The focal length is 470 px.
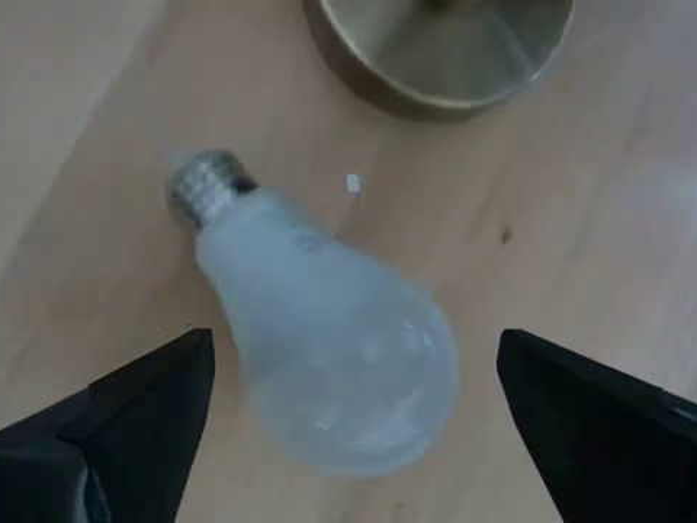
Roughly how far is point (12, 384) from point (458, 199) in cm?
15.7

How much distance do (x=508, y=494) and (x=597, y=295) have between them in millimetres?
85

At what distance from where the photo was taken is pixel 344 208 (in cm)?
16.2

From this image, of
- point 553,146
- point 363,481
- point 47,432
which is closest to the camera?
point 47,432

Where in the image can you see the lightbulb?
(330, 342)

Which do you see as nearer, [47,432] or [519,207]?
[47,432]

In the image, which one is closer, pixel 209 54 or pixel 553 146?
pixel 209 54

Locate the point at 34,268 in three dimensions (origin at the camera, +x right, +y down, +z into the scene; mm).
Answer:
(-93, 2, 134)

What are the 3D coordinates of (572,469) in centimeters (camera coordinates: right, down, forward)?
(3.8, 3.5, 8.2)

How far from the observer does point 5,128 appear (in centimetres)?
13.0

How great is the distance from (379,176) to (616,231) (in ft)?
0.336

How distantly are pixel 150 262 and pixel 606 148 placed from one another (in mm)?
177

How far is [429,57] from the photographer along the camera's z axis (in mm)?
161

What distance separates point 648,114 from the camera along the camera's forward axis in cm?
20.1

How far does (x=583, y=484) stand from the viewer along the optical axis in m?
0.080

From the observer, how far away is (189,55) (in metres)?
0.146

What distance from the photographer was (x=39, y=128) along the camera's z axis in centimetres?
13.3

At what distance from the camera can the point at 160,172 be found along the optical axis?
5.67 inches
